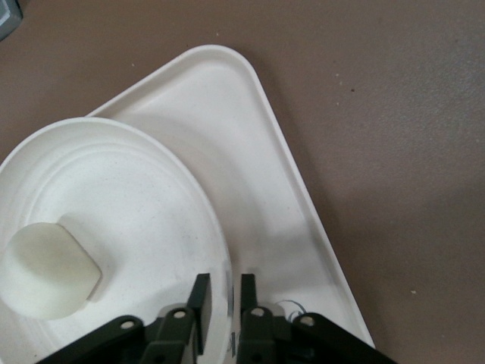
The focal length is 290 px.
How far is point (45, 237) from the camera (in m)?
0.19
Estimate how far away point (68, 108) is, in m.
0.22
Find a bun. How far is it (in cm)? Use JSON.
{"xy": [47, 269], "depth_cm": 17.5}
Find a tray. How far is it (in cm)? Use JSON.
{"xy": [227, 128], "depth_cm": 17.6}
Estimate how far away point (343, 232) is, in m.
0.16
